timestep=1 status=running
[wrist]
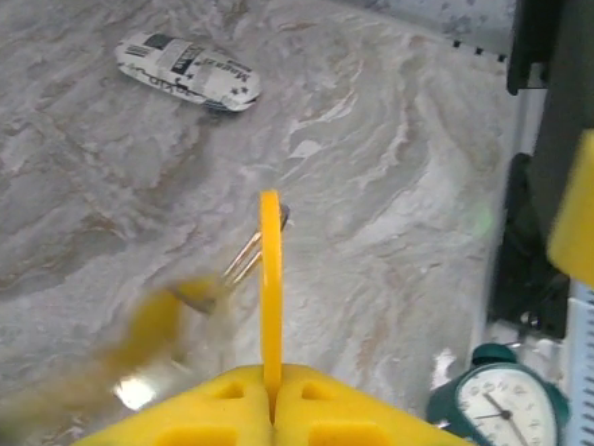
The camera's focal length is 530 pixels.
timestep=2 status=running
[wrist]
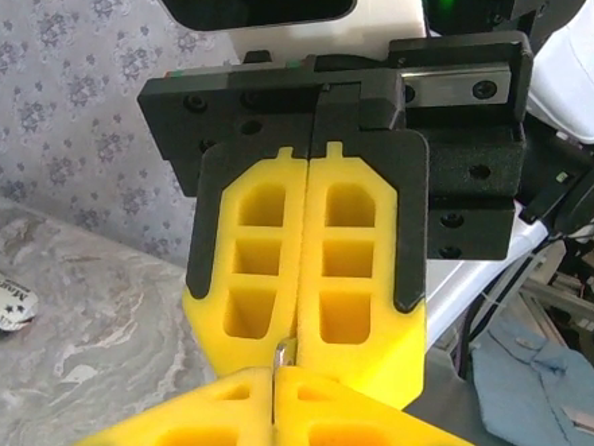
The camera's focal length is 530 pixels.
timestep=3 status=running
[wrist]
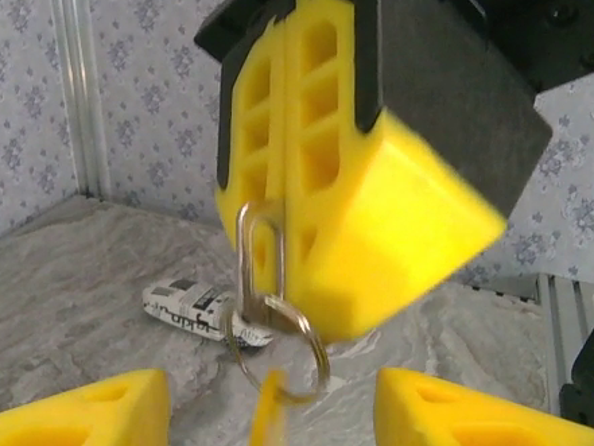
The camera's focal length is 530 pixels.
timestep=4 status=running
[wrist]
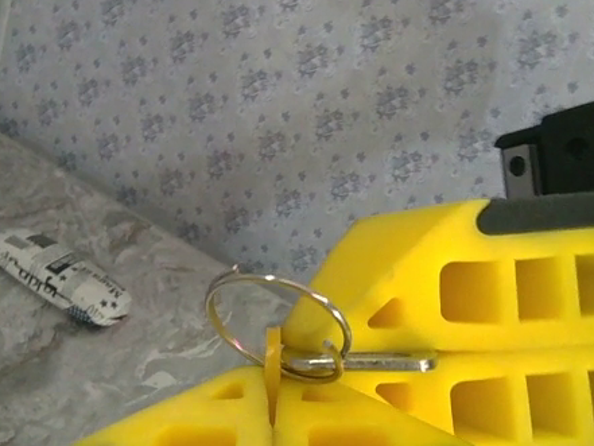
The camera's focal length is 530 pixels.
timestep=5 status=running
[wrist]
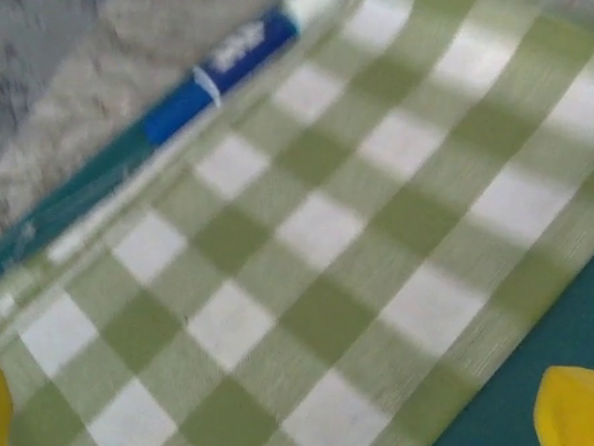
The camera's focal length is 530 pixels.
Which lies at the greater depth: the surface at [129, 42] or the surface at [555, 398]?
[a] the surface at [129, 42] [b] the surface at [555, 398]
[a] the surface at [129, 42]

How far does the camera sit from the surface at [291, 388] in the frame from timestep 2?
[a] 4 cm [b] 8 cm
[b] 8 cm

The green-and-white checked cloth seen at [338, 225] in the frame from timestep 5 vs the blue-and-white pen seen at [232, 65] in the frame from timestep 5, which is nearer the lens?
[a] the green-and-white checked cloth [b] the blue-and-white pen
[a] the green-and-white checked cloth

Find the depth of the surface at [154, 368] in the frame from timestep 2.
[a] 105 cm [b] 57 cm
[b] 57 cm

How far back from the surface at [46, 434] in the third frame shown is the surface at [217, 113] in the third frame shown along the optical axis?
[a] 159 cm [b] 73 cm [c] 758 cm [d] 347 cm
[b] 73 cm

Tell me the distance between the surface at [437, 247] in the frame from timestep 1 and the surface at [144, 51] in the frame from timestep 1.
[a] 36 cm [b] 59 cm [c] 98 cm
[a] 36 cm

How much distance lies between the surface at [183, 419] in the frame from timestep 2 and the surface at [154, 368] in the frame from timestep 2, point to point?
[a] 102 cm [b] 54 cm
[b] 54 cm

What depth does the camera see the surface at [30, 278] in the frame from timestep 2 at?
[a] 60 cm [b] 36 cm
[a] 60 cm

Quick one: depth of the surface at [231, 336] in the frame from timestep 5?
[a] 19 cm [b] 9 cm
[a] 19 cm

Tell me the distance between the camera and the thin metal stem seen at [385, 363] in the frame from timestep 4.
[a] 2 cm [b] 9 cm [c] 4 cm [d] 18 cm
[b] 9 cm

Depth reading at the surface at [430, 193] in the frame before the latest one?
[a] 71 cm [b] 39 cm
[a] 71 cm

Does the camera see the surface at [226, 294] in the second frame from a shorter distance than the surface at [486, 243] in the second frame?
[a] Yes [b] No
[a] Yes

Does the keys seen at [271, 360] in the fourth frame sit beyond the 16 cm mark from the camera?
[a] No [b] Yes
[a] No

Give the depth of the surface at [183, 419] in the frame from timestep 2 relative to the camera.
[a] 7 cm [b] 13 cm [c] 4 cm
[a] 7 cm

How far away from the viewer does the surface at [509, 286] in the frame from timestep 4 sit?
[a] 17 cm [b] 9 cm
[b] 9 cm

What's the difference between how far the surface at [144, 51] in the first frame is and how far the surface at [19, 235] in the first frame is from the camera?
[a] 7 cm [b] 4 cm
[a] 7 cm

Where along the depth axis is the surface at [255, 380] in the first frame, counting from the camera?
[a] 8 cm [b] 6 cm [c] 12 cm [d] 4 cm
[a] 8 cm

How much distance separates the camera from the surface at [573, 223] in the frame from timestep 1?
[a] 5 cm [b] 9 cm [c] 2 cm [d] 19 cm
[b] 9 cm

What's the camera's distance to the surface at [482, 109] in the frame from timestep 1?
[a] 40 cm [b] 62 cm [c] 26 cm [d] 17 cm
[b] 62 cm

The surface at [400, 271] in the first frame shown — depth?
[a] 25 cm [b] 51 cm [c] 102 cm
[b] 51 cm

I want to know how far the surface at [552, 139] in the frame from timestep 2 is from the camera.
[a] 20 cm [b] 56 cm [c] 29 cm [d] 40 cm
[d] 40 cm

